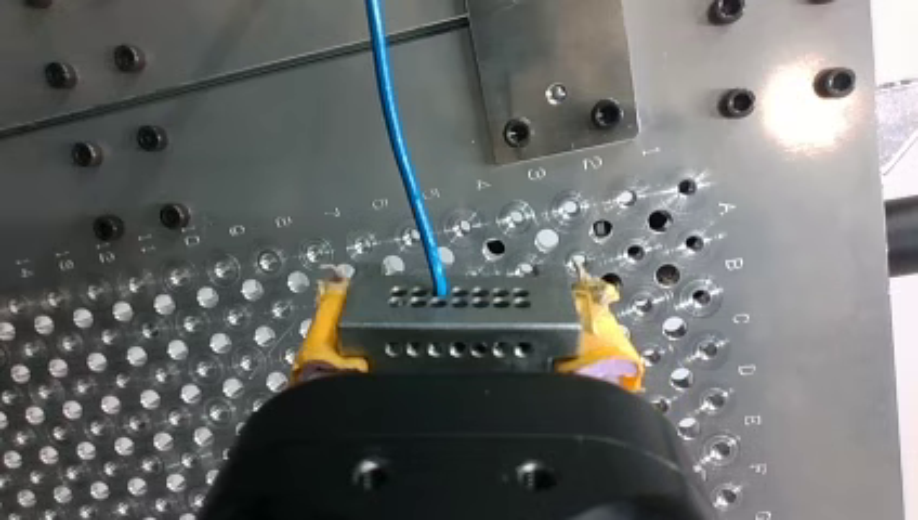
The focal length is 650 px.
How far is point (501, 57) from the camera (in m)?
0.24
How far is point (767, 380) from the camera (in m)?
0.26
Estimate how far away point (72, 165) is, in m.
0.27
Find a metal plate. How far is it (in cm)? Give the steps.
Location: (553, 59)
Endpoints: (481, 82), (629, 61)
Apparent span = sqrt((629 - 481)**2 + (82 - 61)**2) = 149 px
Actual span ~ 5.4 cm
Distance from the camera = focal length * actual span / apparent span = 650 * 5.4 / 149 = 23.6 cm
